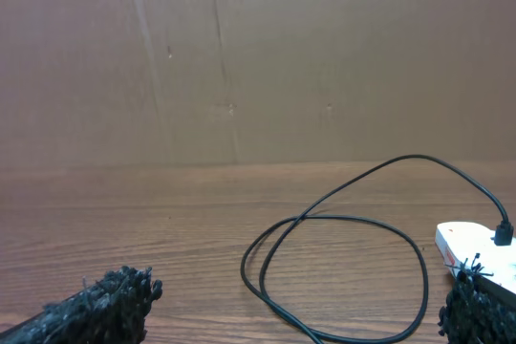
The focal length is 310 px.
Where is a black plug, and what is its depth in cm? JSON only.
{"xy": [504, 233], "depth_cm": 28.7}
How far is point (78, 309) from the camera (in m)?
0.065
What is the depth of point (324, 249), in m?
0.390
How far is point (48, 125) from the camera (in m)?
0.648
